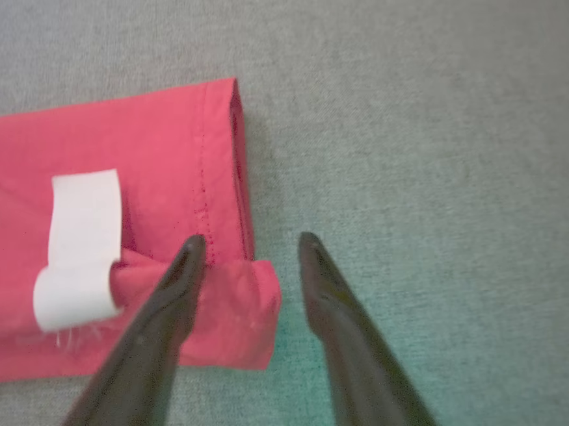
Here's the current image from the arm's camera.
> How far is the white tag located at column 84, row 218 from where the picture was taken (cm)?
11.9 cm.
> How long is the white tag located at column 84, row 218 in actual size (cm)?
5.8 cm.
